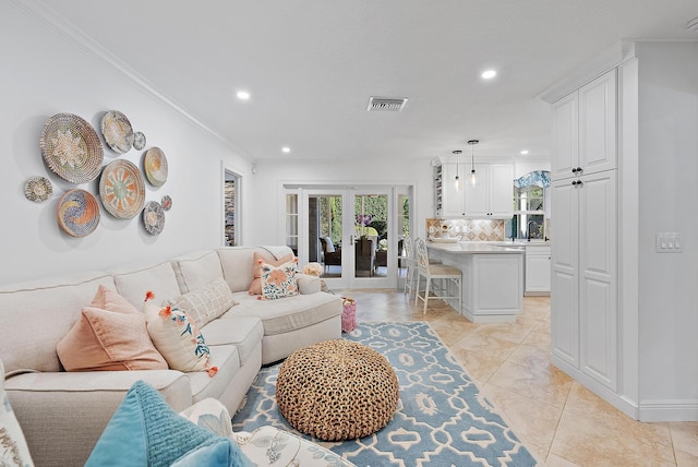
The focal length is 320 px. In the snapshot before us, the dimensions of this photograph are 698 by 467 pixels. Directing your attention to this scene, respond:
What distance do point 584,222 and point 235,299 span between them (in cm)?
302

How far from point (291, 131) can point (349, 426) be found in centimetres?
328

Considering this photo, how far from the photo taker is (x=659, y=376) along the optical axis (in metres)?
2.02

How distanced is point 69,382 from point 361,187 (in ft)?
16.8

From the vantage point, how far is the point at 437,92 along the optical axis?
282cm

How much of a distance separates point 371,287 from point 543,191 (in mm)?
3506

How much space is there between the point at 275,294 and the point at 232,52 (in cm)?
208

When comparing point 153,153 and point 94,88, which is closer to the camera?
point 94,88

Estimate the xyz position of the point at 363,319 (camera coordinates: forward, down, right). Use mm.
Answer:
(4160, 1105, 190)

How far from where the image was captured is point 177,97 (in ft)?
9.47

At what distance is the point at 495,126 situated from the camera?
3.80 meters

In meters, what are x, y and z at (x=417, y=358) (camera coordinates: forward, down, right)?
(2.92, 1.13, 0.62)

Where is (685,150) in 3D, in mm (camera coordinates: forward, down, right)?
(2002, -518, 2089)

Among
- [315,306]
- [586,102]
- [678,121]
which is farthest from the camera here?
[315,306]

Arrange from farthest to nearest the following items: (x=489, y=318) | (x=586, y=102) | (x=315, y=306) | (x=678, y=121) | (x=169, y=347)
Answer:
(x=489, y=318), (x=315, y=306), (x=586, y=102), (x=678, y=121), (x=169, y=347)

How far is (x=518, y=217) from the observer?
228 inches

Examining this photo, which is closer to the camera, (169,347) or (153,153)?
(169,347)

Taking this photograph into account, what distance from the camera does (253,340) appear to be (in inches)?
91.0

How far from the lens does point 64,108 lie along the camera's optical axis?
1877 millimetres

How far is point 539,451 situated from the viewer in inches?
68.5

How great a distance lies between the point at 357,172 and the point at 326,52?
11.9 feet

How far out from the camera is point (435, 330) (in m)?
3.70

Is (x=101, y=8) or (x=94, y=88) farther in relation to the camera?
(x=94, y=88)
